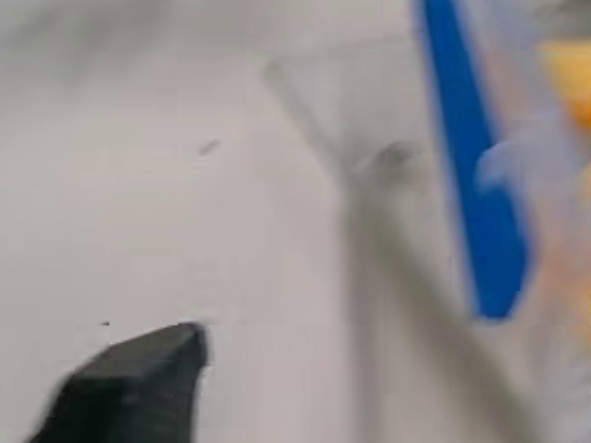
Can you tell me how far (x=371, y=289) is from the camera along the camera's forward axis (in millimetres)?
257

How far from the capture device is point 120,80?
0.38m

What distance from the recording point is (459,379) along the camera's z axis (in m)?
0.23

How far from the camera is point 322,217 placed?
289 mm

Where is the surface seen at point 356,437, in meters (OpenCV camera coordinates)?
(0.016, 0.055, 0.213)

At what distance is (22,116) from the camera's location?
1.175 ft

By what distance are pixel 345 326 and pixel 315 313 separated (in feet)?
0.04

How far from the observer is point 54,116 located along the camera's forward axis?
1.170ft

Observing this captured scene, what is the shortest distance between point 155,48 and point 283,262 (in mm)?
171

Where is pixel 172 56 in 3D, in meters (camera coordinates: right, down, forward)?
(-0.054, -0.073, 0.393)

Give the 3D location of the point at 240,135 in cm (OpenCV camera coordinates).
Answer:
(-2.0, -3.3, 33.5)

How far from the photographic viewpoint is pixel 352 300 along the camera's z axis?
254mm

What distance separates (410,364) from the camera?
23.1cm

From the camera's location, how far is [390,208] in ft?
0.95
